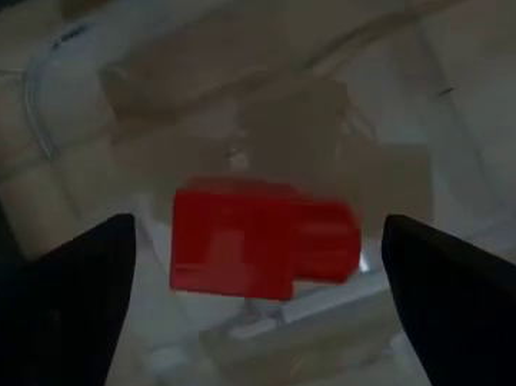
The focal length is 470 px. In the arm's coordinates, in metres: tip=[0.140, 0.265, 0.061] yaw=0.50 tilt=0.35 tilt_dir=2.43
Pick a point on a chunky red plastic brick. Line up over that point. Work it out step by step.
Chunky red plastic brick: at (263, 238)
Going straight down, the gripper lands at: (272, 218)
Error right in the image ~ -0.003 m
Error up in the image ~ -0.006 m
Image right, in the arm's axes = (cos(yaw), sin(yaw)) = (cos(0.50), sin(0.50)) = (0.878, 0.479)
Image up, in the arm's axes = (-sin(yaw), cos(yaw)) = (-0.479, 0.878)
Move = error right * image right + error up * image up = -0.003 * (0.878, 0.479) + (-0.006) * (-0.479, 0.878) = (0.000, -0.007) m
New position = tip + move = (0.140, 0.265) + (0.000, -0.007) = (0.140, 0.258) m
Length of the move = sqrt(0.000**2 + (-0.007)**2) = 0.007 m
Lined up already (within 0.02 m)? 0.007 < 0.02, so yes
